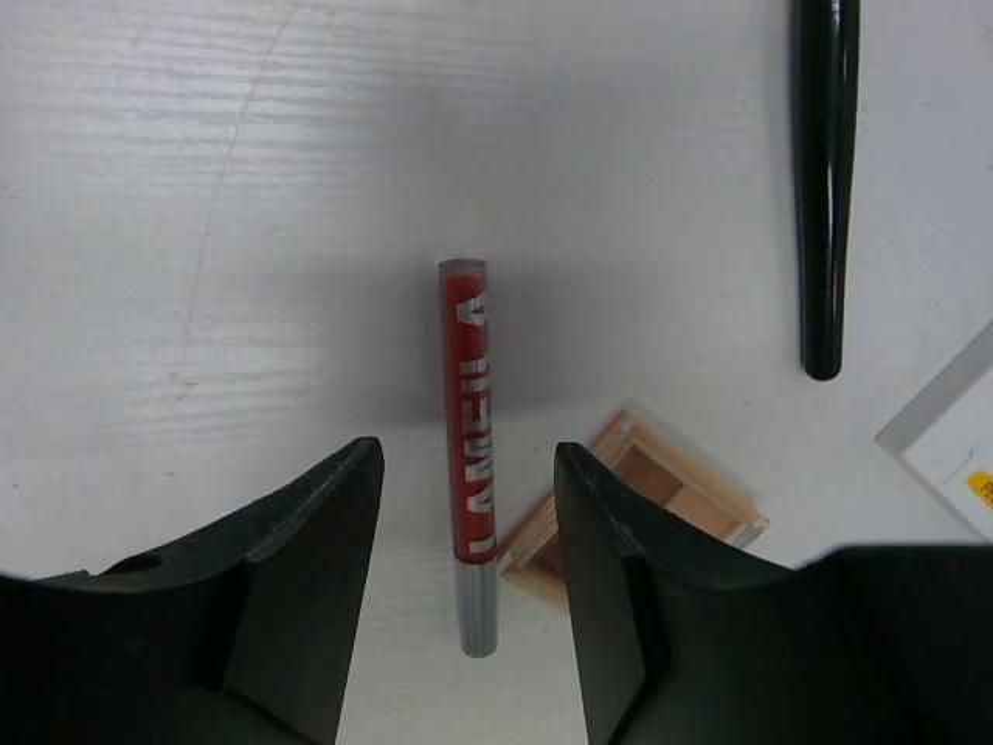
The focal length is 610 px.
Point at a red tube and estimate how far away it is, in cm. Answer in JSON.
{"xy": [463, 275], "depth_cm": 16.0}
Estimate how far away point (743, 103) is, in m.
0.163
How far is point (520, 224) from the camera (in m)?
0.166
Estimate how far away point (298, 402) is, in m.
0.175
